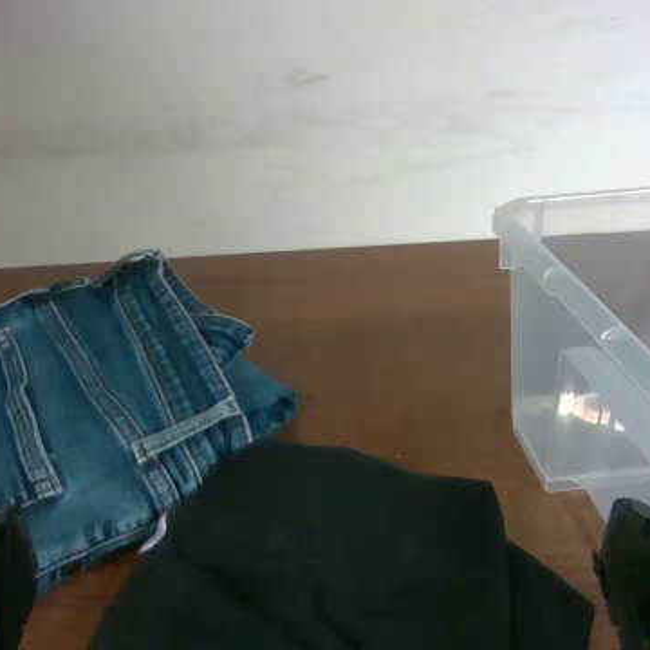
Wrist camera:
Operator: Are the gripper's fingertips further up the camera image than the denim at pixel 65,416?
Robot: no
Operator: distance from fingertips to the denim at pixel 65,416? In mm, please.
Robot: 278 millimetres
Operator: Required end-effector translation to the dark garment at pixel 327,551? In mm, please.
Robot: 2 millimetres right / 125 millimetres down / 112 millimetres forward
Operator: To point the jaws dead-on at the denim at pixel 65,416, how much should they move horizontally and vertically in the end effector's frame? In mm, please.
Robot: 146 millimetres left / 120 millimetres down
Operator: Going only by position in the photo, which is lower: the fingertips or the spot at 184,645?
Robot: the spot at 184,645
